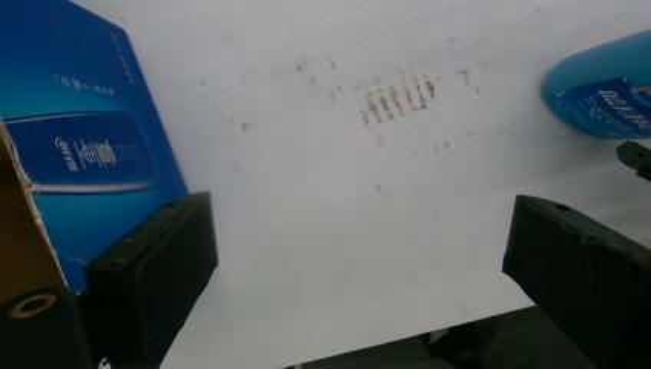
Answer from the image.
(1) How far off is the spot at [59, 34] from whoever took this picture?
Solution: about 22.9 centimeters
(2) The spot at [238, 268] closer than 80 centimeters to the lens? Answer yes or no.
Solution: yes
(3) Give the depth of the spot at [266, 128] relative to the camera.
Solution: about 32.6 centimeters
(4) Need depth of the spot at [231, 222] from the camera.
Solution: about 34.2 centimeters
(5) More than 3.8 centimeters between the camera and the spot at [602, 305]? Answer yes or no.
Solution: yes
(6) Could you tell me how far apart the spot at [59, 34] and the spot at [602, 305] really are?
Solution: about 31.7 centimeters
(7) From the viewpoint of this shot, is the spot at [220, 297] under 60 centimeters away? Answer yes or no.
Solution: yes
